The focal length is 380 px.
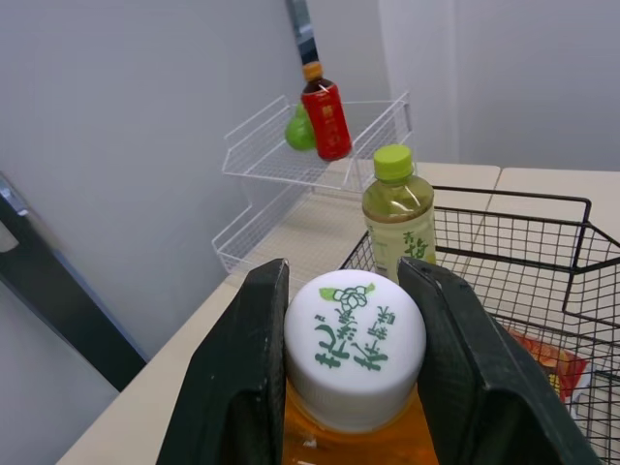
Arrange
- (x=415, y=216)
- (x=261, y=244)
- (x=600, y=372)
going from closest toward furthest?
(x=415, y=216)
(x=600, y=372)
(x=261, y=244)

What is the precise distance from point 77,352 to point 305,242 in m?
0.446

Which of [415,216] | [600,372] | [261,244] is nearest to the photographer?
[415,216]

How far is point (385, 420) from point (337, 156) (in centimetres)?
57.2

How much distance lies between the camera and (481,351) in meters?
0.060

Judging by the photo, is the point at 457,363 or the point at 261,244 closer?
the point at 457,363

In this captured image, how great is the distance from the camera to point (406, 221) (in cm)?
30.8

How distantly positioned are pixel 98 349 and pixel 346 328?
0.746 metres

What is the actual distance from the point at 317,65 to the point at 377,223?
0.349m

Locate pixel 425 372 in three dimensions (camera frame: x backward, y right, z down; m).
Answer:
(-0.077, 0.023, 0.028)

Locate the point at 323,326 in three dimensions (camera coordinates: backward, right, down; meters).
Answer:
(-0.077, 0.002, 0.019)

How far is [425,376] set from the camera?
0.077 meters

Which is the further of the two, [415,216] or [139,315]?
[139,315]

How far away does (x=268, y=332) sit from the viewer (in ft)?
0.212

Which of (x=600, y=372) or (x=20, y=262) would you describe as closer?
(x=600, y=372)

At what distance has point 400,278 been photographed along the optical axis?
0.095 m

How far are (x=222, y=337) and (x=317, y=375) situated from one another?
20 millimetres

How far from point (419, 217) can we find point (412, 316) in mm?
241

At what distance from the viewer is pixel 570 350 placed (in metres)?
0.421

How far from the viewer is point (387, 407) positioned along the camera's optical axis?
0.075m

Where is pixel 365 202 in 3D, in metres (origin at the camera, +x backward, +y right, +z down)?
(-0.332, 0.047, -0.026)

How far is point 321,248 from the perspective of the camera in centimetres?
69.7

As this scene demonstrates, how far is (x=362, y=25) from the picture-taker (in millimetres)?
892
